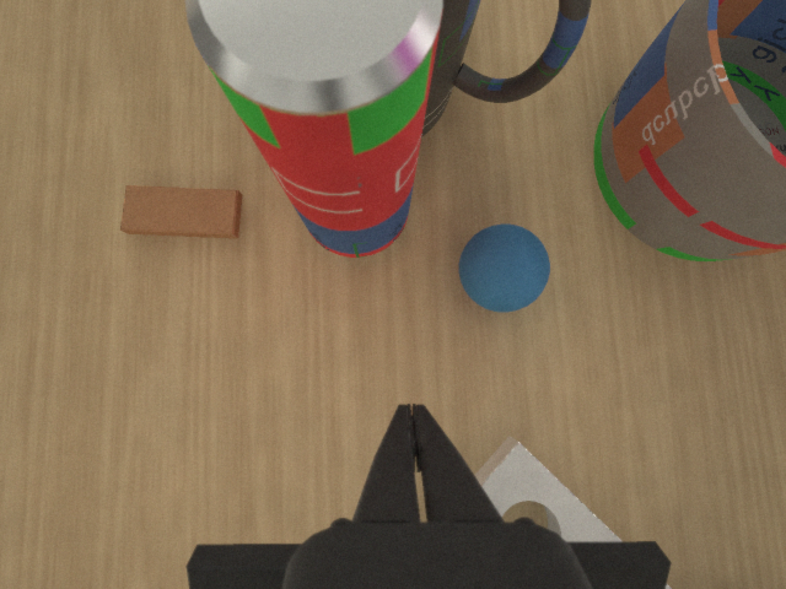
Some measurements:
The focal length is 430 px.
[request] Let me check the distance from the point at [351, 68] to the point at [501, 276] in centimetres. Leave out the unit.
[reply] 11.3
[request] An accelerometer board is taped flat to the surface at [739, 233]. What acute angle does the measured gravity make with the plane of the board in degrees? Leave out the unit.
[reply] 3
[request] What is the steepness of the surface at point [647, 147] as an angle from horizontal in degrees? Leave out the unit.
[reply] 87
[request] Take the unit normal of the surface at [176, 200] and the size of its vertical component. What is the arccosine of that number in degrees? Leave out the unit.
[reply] 0
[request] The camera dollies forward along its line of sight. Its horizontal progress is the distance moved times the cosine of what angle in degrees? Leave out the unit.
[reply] 82
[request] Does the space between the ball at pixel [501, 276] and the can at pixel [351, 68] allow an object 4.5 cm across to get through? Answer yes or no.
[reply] No
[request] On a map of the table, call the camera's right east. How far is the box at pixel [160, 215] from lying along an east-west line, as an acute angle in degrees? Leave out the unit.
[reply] 2
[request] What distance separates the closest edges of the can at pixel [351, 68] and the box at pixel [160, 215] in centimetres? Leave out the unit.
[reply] 3.1
